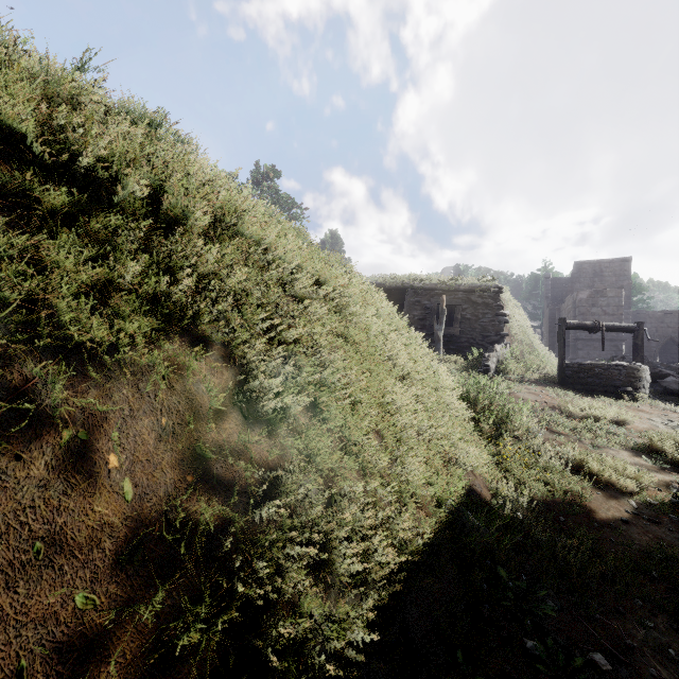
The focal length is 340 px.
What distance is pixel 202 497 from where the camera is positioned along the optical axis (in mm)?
1466

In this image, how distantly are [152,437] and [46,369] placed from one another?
0.47 meters

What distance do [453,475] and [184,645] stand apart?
255 centimetres

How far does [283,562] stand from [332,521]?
13.7 inches

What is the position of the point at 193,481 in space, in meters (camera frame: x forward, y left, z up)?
(1.50, 0.64, -0.62)

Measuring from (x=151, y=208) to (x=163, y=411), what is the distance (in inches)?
40.3

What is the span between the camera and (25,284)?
4.22 ft

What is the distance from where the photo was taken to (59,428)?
122 centimetres

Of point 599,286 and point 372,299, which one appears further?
point 599,286

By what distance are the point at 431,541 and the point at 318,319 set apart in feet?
5.76

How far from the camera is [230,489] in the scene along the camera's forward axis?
1572mm

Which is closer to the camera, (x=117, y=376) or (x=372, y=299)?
(x=117, y=376)

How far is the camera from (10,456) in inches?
45.1

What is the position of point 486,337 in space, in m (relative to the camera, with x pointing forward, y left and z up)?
(12.28, -5.32, 0.06)

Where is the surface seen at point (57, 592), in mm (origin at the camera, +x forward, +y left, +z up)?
(1124, 933, -838)

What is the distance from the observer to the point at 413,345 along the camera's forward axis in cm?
474

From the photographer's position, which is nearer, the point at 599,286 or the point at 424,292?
the point at 424,292

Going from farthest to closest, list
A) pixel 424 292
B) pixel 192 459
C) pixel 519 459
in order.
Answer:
pixel 424 292, pixel 519 459, pixel 192 459

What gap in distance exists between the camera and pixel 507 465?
426 cm

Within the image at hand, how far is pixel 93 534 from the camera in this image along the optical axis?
1233 millimetres

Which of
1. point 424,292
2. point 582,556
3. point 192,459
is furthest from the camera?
point 424,292

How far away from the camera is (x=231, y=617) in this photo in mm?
1347

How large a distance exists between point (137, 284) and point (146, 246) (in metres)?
0.28
